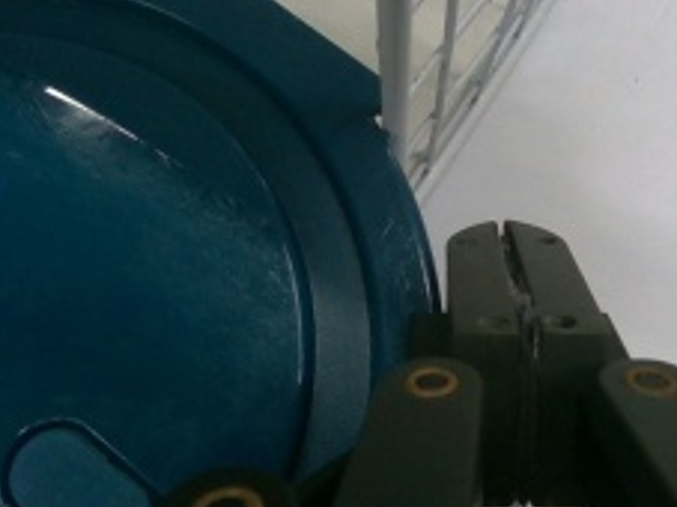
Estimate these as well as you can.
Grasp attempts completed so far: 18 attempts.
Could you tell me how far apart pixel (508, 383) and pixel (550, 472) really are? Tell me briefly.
The Euclidean distance from pixel (508, 383) to pixel (550, 472) measures 1.2 centimetres.
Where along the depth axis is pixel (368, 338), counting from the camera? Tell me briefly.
Relative to the camera, pixel (368, 338) sits at a depth of 8.6 centimetres.
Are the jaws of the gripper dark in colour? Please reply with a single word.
Yes
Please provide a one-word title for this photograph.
Gripper
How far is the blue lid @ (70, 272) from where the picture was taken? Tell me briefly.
The blue lid @ (70, 272) sits 9.4 centimetres from the camera.
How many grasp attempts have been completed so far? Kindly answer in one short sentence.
A total of 18 grasp attempts have been completed so far.
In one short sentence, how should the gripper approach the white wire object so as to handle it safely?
It should approach slowly and close gently on one of the bars, avoiding any bending of the wire.
